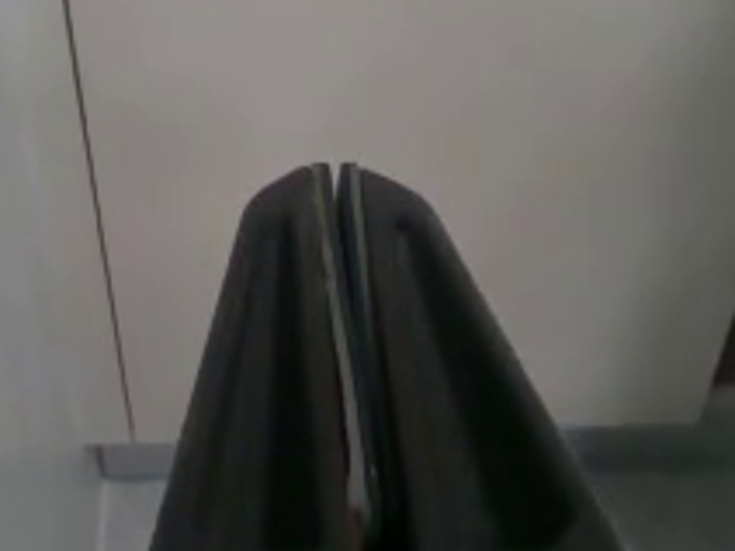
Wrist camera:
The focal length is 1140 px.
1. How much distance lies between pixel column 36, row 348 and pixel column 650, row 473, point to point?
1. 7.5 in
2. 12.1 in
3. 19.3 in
3.
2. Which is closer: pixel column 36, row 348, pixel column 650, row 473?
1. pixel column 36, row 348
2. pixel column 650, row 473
1.
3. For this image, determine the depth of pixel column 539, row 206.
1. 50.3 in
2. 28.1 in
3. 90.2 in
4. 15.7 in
2.
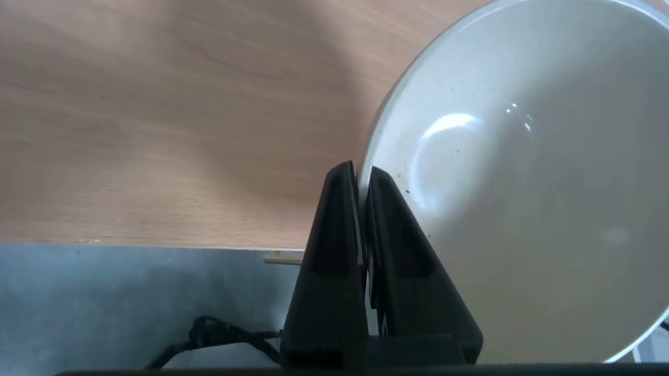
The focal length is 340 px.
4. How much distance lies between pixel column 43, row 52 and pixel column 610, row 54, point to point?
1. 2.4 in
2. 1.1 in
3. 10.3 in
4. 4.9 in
3.
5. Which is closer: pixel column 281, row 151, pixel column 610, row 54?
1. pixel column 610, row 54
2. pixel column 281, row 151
1.
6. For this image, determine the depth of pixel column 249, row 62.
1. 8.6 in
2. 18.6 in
1.
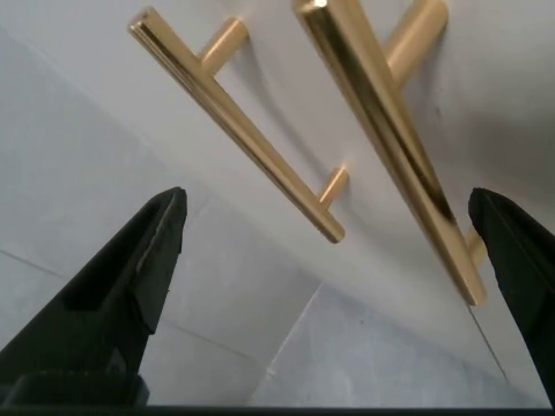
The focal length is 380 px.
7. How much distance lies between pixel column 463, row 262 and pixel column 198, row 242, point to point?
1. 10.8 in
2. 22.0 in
2.
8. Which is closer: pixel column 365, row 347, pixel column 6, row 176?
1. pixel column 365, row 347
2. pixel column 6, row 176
2.
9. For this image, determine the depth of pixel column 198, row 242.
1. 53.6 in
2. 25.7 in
2.
